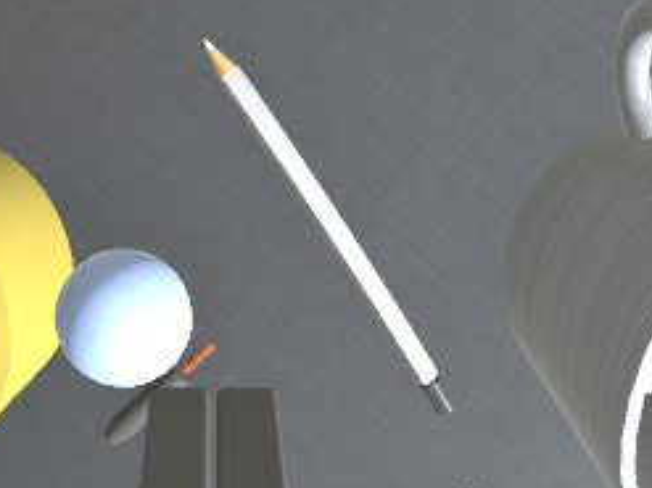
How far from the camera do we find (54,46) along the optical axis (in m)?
0.187

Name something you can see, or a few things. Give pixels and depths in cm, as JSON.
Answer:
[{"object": "ball", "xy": [122, 317], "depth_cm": 16.8}, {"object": "pencil", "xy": [333, 230], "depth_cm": 19.4}, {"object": "plug", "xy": [135, 407], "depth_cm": 20.6}]

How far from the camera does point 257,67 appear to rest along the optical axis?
190 mm

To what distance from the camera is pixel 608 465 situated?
0.124 m

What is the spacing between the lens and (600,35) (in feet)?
0.614

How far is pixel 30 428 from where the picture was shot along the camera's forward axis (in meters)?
0.218

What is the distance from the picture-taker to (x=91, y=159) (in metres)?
0.196

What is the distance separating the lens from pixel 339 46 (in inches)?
7.42

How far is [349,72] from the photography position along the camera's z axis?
0.624ft
